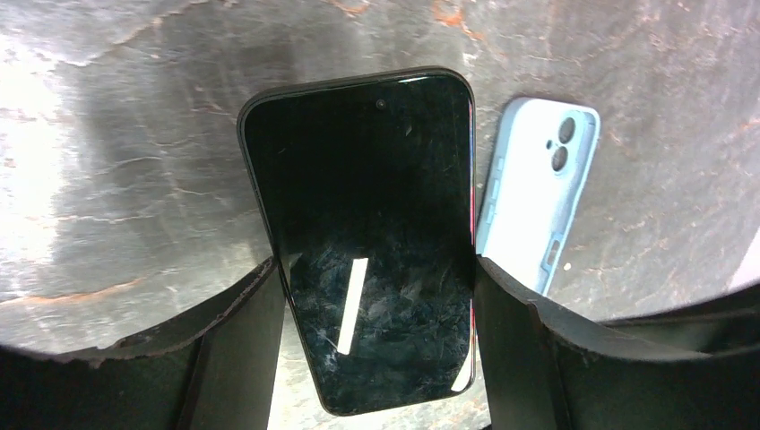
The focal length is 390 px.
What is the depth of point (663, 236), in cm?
38.2
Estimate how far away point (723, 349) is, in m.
0.195
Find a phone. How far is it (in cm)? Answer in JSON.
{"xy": [357, 143], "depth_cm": 12.2}
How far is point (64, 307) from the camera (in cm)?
13.3
